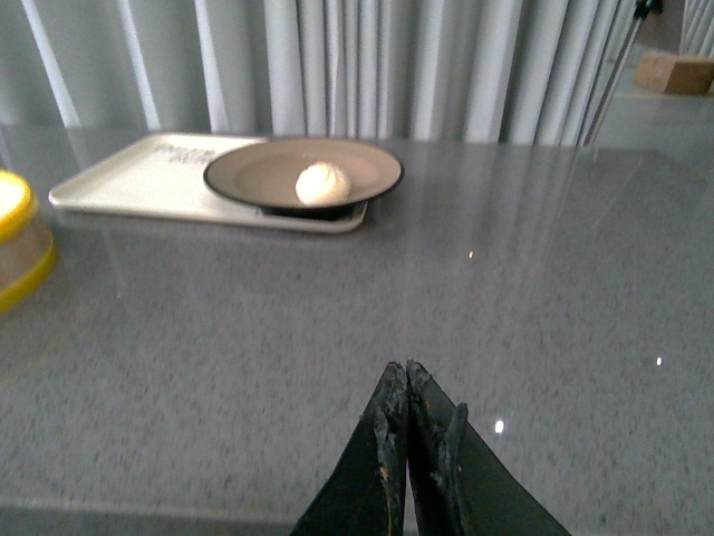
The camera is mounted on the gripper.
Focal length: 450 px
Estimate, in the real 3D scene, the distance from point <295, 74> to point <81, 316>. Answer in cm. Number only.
52.2
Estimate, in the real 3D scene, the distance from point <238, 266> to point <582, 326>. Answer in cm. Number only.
30.2
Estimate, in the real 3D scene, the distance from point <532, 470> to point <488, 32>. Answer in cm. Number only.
66.0
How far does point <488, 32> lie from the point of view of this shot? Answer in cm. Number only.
68.4
